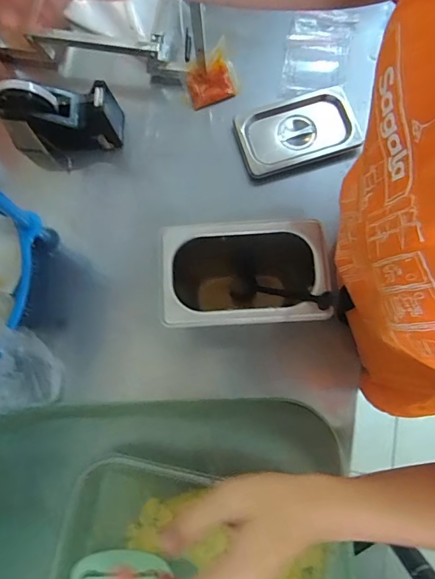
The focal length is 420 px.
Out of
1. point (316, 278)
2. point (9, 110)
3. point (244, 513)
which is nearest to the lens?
point (244, 513)

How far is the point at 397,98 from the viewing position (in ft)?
0.920

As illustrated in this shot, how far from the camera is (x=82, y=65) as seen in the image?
683mm

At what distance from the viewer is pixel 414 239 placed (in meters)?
0.264

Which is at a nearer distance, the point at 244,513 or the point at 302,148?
the point at 244,513

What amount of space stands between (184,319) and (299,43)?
1.640 ft

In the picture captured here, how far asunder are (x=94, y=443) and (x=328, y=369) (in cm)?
32.1

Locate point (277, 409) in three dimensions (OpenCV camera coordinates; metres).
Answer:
(0.077, 0.154, 0.533)

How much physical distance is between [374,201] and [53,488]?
0.473m

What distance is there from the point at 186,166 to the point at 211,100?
0.823ft

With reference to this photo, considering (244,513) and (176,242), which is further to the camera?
(176,242)

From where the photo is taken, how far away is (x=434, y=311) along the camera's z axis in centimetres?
25.4

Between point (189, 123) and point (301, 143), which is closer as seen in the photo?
point (301, 143)

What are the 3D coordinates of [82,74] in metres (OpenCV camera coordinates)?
(-0.221, -0.353, 0.696)

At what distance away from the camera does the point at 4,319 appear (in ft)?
1.859

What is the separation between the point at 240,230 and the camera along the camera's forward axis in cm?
45.7

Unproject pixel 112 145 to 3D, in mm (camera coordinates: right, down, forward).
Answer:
(-155, -212, 623)

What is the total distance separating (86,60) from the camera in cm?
67.7

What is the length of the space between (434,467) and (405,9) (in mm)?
335

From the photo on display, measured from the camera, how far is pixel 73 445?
528mm

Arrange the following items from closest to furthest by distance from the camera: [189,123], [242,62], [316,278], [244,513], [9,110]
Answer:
[244,513], [316,278], [9,110], [242,62], [189,123]

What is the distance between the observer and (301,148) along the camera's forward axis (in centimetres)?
61.4

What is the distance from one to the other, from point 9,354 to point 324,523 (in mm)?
395
